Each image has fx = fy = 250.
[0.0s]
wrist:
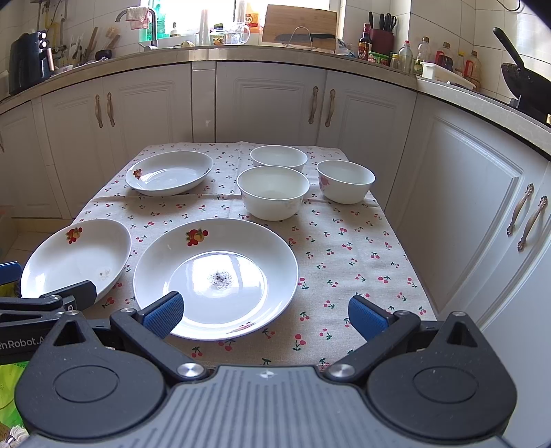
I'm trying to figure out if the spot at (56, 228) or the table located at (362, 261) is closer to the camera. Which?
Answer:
The table located at (362, 261).
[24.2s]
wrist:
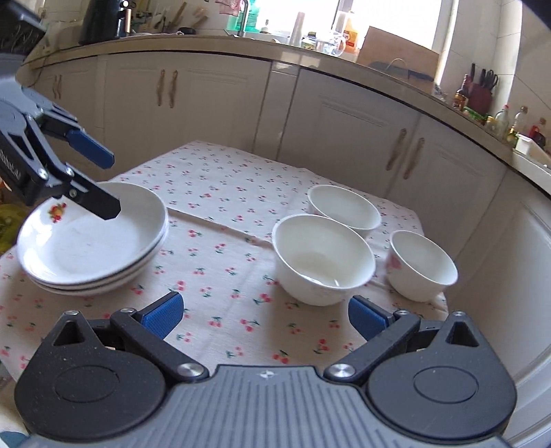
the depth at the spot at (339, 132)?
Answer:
69 centimetres.
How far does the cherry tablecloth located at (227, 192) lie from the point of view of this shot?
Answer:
41 centimetres.
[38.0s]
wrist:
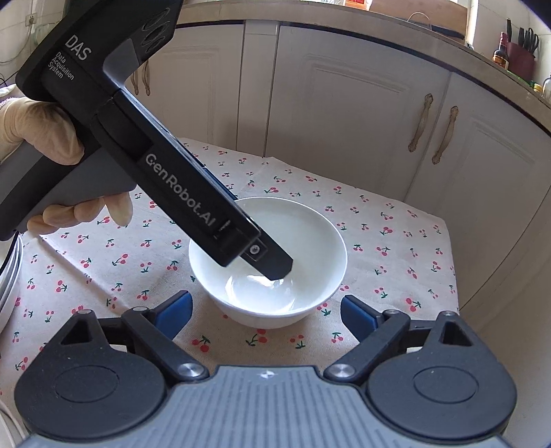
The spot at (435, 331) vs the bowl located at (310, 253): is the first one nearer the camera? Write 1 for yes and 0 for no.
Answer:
1
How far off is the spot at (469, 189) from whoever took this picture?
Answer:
45 centimetres.
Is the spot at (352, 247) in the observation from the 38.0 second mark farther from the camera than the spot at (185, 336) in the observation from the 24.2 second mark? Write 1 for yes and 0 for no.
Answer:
1
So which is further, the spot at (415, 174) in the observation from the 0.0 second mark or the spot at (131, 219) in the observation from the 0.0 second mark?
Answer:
The spot at (415, 174) in the observation from the 0.0 second mark.
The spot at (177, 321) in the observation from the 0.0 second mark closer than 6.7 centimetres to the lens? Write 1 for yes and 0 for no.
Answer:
0
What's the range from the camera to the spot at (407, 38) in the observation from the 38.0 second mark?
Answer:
30 centimetres.
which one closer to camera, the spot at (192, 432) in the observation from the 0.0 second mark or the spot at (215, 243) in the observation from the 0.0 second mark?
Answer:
The spot at (192, 432) in the observation from the 0.0 second mark.
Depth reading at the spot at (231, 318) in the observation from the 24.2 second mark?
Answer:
22 centimetres.
